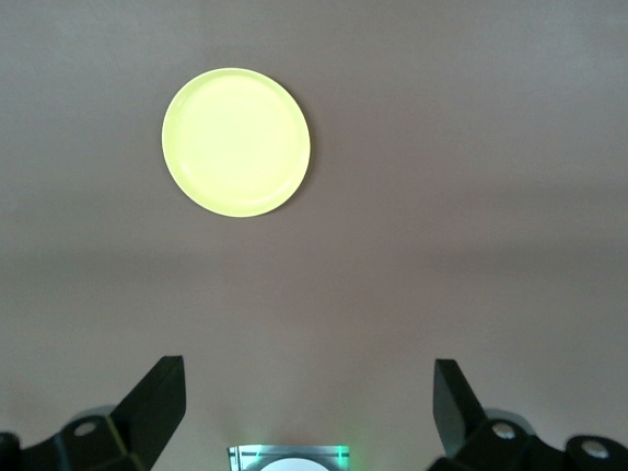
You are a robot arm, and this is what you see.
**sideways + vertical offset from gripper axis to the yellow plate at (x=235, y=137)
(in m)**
0.121 m left, then 0.115 m up

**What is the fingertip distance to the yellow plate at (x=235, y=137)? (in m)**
Roughly 0.429 m

